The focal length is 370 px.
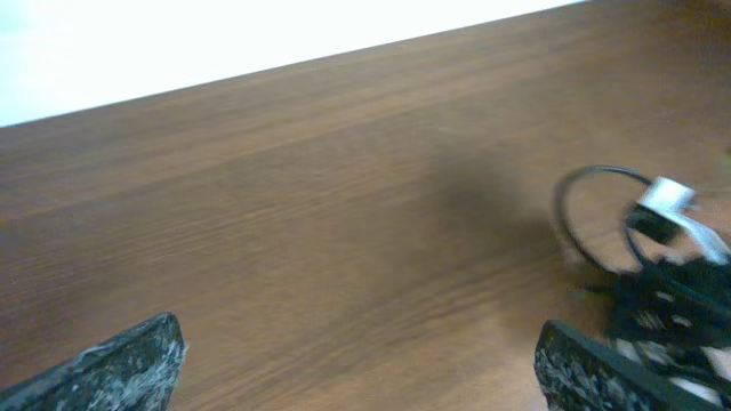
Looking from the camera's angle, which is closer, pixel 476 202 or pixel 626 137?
pixel 476 202

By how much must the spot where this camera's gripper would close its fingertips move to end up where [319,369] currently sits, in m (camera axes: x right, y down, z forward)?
(-0.042, 0.115, 0.242)

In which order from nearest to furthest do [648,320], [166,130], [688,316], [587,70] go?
[688,316], [648,320], [166,130], [587,70]

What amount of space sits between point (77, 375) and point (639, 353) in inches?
16.70

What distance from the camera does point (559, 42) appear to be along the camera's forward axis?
24.91 inches

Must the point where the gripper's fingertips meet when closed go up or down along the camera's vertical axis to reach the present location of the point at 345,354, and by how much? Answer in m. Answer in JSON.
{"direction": "down", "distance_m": 0.105}

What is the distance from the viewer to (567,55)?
61.7 cm

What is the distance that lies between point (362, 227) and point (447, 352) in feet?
0.510

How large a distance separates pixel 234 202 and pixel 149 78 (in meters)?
0.223

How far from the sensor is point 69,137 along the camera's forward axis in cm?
45.7

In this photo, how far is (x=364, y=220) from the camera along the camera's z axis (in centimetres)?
42.4

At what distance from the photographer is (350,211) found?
1.404 ft

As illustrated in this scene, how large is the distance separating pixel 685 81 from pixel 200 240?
770mm

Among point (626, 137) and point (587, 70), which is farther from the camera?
point (587, 70)

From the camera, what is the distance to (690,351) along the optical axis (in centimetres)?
30.9

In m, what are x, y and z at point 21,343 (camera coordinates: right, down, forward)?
(-0.312, 0.124, 0.333)

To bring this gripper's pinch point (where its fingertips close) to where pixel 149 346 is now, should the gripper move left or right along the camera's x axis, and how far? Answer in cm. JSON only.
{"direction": "left", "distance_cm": 4.6}

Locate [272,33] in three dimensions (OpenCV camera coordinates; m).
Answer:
(-0.129, -0.237, 0.506)

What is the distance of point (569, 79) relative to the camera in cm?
58.3

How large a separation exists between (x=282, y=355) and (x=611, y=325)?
0.322 metres

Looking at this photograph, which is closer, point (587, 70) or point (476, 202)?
point (476, 202)

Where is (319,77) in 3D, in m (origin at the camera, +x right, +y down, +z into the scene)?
(-0.069, -0.190, 0.544)

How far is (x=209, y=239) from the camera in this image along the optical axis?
399mm

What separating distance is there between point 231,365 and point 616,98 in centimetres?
64.0

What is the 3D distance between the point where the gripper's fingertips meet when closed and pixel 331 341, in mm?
275

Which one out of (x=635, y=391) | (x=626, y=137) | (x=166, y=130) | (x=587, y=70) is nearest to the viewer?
(x=635, y=391)

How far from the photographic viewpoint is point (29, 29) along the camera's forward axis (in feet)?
1.285
